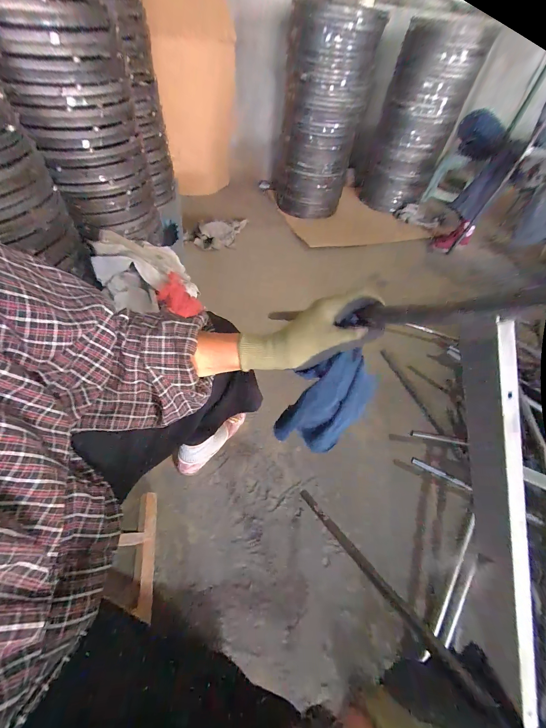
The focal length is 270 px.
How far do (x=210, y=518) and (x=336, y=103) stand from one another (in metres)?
1.703

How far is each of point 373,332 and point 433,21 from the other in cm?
170.5

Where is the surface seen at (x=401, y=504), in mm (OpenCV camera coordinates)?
(378, 413, 794)

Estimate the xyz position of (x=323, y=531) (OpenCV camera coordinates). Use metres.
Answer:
(0.128, 0.425, 0.687)

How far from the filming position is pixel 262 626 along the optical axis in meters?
0.580

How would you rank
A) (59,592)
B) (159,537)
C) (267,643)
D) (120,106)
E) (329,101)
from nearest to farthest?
(59,592) → (267,643) → (159,537) → (120,106) → (329,101)

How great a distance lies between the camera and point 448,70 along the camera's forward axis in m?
1.146

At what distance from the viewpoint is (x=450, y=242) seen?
1397 millimetres

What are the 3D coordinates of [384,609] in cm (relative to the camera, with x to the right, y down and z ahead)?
(24.6, 54.2, 59.5)

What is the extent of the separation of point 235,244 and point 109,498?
135.9 cm

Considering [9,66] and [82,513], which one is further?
[9,66]

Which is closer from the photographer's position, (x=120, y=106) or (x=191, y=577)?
(x=191, y=577)

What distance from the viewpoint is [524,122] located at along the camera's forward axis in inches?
66.36

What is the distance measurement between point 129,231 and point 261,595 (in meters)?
1.228

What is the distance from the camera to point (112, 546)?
12.27 inches

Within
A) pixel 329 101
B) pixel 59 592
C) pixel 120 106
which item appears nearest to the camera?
pixel 59 592

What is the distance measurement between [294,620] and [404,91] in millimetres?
2000

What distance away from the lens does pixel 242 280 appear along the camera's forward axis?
1587mm

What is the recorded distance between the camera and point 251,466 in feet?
2.530

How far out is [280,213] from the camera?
1.799 meters

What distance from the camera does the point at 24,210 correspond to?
62.5 cm

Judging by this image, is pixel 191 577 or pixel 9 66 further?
pixel 9 66

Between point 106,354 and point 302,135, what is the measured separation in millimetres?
1630
